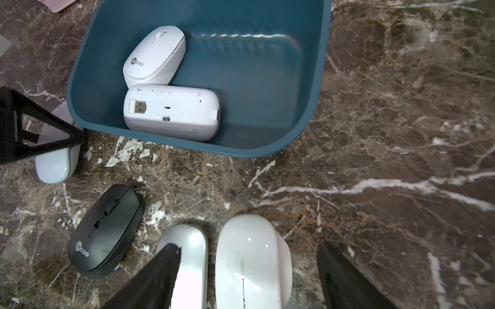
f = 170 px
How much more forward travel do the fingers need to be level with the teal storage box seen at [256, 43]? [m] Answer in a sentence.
In the gripper's forward direction, the gap from the tips to the teal storage box seen at [256, 43] measures 0.185 metres.
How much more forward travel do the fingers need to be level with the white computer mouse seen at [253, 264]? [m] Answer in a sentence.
In the gripper's forward direction, the gap from the tips to the white computer mouse seen at [253, 264] measures 0.027 metres.
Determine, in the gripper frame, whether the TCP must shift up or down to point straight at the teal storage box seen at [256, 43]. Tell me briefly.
Go up.
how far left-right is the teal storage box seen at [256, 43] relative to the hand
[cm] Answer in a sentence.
Centering the tool tip on the teal storage box seen at [256, 43] calls for a sideways translation of 1.2 centimetres to the right.
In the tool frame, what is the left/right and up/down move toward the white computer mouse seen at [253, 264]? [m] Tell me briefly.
Shift 0.006 metres to the right and 0.050 metres down.
